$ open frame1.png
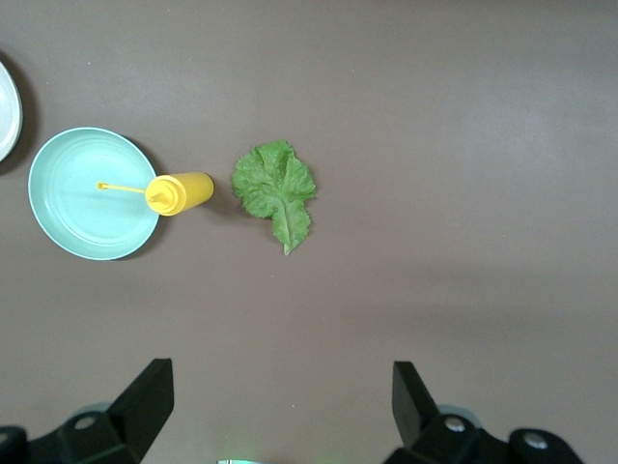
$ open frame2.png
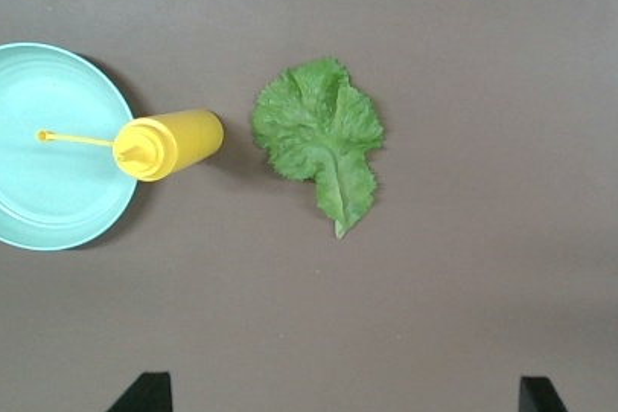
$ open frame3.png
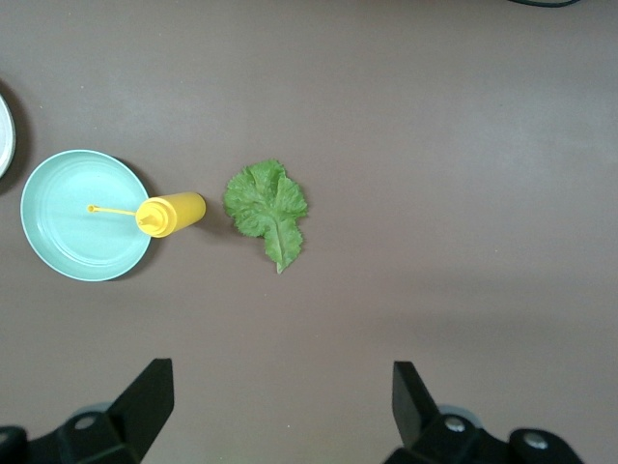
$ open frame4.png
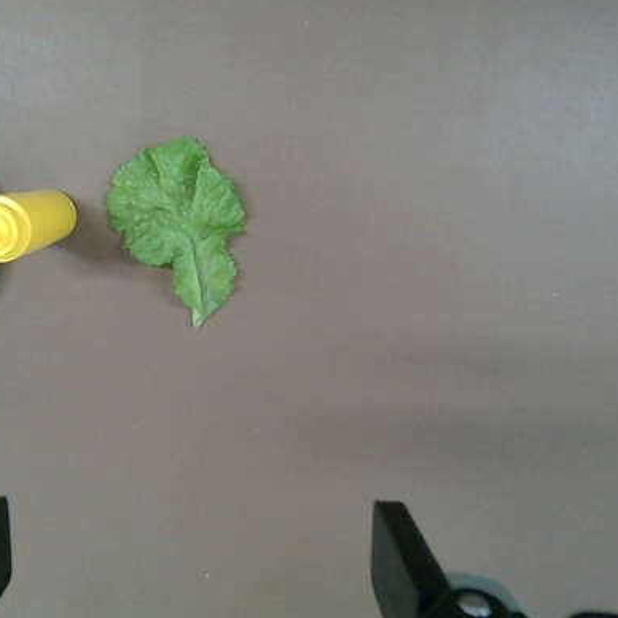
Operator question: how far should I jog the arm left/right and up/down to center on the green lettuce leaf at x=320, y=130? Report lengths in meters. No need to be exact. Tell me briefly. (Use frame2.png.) It needs 0.05 meters to the left and 0.06 meters up.
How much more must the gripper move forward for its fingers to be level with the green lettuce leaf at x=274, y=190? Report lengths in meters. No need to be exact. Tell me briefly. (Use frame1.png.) Roughly 0.41 meters ahead of the tips.
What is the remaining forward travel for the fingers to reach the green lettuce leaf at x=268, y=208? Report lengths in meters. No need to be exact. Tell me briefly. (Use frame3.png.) Roughly 0.41 meters.
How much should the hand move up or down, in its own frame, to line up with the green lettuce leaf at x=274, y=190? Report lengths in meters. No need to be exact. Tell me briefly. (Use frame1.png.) Shift 0.08 meters up to line up.
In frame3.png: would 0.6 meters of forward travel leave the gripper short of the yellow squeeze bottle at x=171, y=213 nope
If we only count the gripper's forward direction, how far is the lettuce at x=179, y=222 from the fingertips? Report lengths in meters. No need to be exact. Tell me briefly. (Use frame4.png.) About 0.41 meters.
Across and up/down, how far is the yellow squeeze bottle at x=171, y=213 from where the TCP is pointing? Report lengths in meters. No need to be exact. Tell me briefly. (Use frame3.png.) Just 0.15 meters to the left and 0.05 meters up.
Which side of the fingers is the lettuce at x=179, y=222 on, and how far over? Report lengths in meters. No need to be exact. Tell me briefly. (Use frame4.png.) It comes to 0.04 meters to the left.
